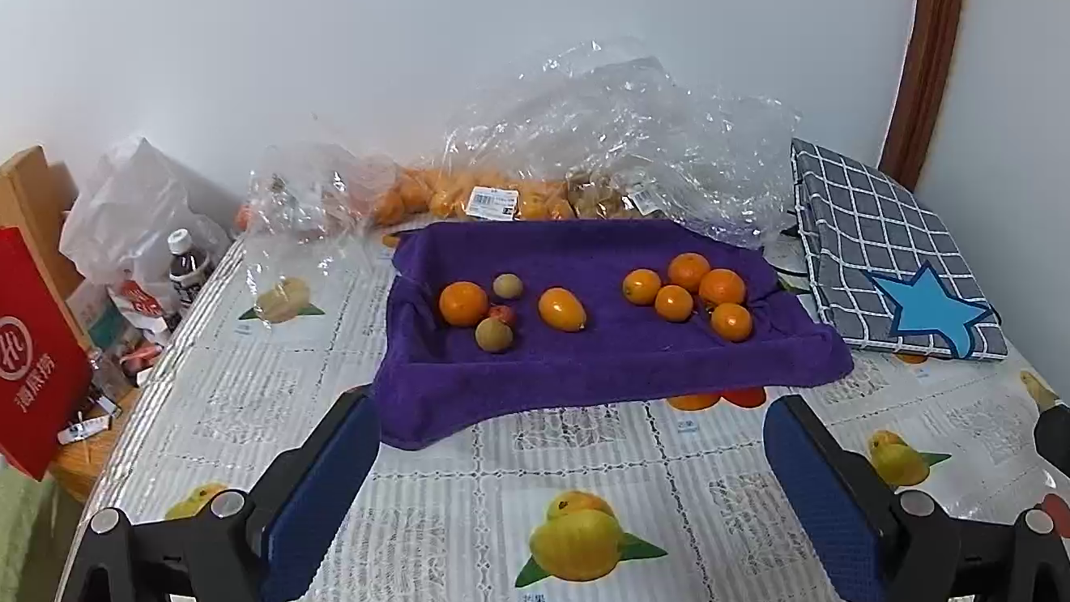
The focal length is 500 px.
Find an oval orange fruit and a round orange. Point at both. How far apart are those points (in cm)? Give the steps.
Oval orange fruit: at (641, 288), depth ~ 43.9 cm
Round orange: at (465, 303), depth ~ 40.1 cm
Offset across the image ~ 14.9 cm
Depth offset = 43.9 - 40.1 = 3.8 cm
Distance = sqrt(offset across the image**2 + depth offset**2) = sqrt(14.9**2 + 3.8**2) = 15.4 cm
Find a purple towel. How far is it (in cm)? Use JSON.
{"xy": [438, 383], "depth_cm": 32.1}
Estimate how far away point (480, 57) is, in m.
0.577
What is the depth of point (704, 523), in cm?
27.1
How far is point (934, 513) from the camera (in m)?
0.060
